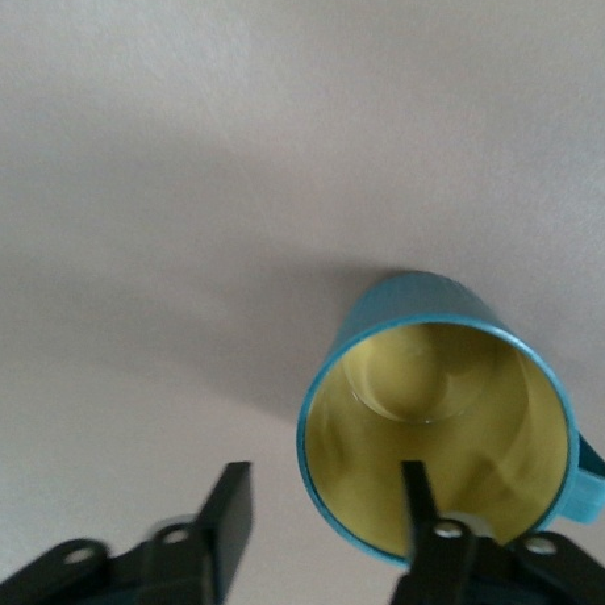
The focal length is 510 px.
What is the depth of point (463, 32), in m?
0.21
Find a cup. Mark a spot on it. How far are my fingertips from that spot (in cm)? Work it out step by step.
Where the fingertips would meet: pixel (324, 486), depth: about 16.4 cm
Cup: pixel (424, 378), depth: about 23.0 cm
Forward = object depth - fingertip depth = 23.0 - 16.4 = 6.6 cm
Right of the fingertips: about 4.0 cm
Down from the fingertips: about -2.5 cm
Distance = sqrt(forward^2 + right^2 + down^2) = sqrt(6.6^2 + 4.0^2 + (-2.5)^2) = 8.1 cm
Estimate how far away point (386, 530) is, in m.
0.16
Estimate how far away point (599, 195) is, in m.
0.22
